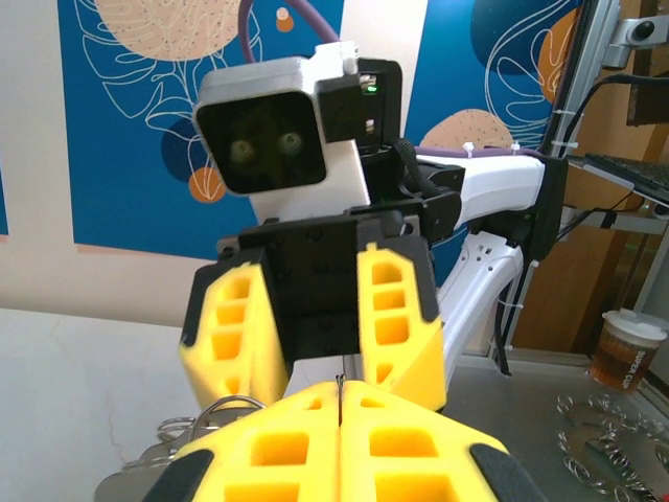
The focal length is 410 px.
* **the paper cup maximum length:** 14 centimeters
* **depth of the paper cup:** 71 centimeters
